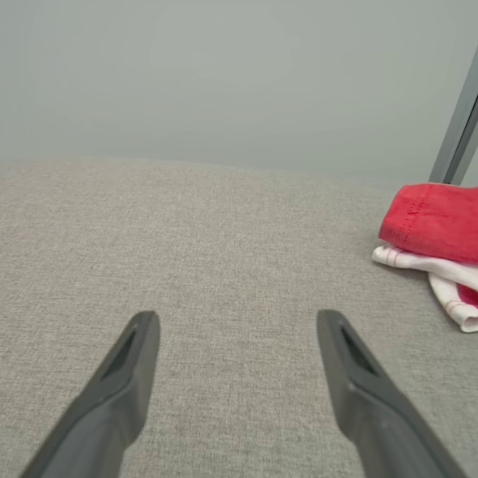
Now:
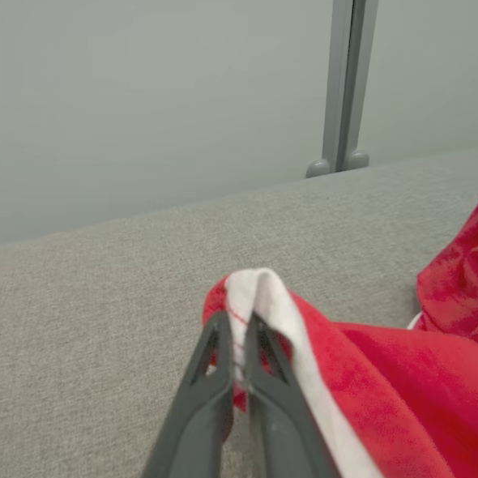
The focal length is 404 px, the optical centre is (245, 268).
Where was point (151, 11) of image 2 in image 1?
[330, 39]
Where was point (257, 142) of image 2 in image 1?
[375, 158]
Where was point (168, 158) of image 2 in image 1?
[303, 150]
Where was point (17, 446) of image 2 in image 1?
[212, 230]
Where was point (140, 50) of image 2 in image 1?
[312, 64]
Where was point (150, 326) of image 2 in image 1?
[290, 207]
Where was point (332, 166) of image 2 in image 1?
hidden
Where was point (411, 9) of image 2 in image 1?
out of view
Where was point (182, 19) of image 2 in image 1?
[350, 49]
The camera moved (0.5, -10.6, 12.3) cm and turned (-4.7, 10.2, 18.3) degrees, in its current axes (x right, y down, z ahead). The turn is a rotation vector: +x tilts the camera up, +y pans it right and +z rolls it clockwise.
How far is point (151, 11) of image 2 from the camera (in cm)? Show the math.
Same point in image 1: (330, 39)
Lens distortion: too large to triangulate
Estimated depth ≈ 42.0 cm
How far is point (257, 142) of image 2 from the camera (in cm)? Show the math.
Same point in image 1: (375, 158)
Lens distortion: small
Corrected for the turn = (375, 158) rotated by (4.7, -10.2, -18.3) degrees = (257, 102)
Parallax in y = 102 - 142 = -40 px
Pixels from centre = 102 - 268 = -166 px
Depth = (focal length × move down - pixels from centre × move ahead) / parallax = (404 × (-10.6) - (-166) × 12.3) / (-40) = (-4282.4 - (-2041.8)) / (-40) = -2240.6 / (-40) = 56.0 cm
